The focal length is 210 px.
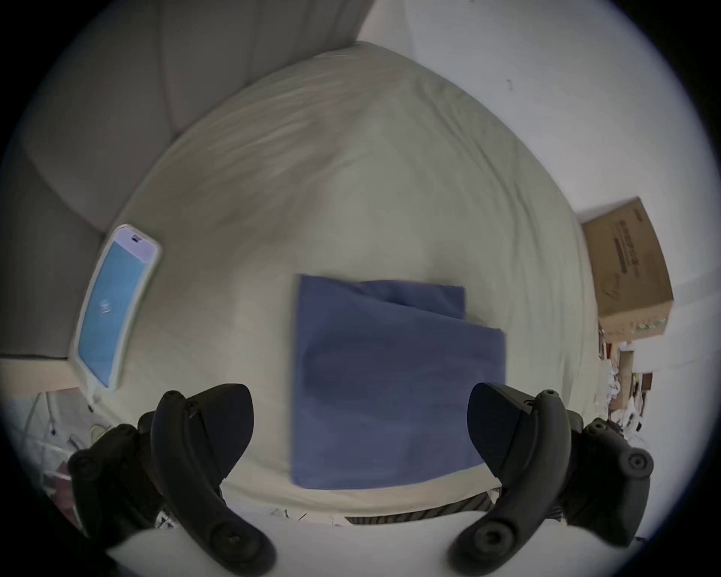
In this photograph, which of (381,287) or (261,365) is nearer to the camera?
(261,365)

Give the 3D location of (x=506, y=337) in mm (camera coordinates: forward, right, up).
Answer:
(258, 210, -69)

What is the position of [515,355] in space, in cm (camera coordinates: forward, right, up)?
(26.0, 23.6, -10.1)

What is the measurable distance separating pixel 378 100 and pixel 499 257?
347 mm

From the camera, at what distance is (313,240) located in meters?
0.19

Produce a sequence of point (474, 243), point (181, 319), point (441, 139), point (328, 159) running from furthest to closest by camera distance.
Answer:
point (441, 139)
point (474, 243)
point (328, 159)
point (181, 319)

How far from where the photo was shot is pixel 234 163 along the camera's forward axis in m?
0.18

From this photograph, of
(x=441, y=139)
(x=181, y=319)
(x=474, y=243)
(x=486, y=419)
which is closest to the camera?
(x=486, y=419)

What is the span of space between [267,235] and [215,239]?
51 mm

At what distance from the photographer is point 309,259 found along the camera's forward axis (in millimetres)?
189

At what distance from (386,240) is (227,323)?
17.2cm

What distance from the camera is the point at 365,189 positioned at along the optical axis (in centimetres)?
22.5

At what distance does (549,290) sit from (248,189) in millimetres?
553

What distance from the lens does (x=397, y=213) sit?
0.23m

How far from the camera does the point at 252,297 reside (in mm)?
167

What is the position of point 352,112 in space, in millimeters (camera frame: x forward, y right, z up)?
(256, -12, 273)

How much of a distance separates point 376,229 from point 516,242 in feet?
0.95

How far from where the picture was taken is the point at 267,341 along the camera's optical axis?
0.540ft

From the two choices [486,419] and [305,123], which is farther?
[305,123]

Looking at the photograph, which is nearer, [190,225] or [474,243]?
[190,225]

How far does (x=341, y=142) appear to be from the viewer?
0.23m

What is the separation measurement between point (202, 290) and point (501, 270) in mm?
378

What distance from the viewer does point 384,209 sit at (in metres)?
0.23
